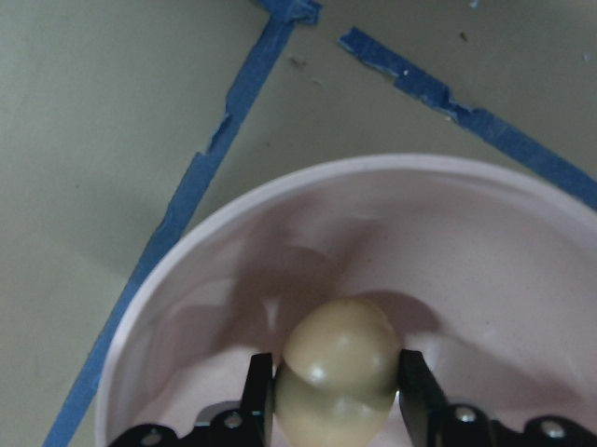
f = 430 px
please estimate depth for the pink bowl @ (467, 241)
Roughly 14.7 cm from the viewpoint.
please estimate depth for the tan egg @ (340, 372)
Roughly 14.0 cm from the viewpoint.
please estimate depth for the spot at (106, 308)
Roughly 17.6 cm from the viewpoint.
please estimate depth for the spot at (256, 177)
Roughly 16.5 cm from the viewpoint.
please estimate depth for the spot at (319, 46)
Roughly 15.7 cm from the viewpoint.
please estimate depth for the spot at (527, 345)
Roughly 15.2 cm from the viewpoint.
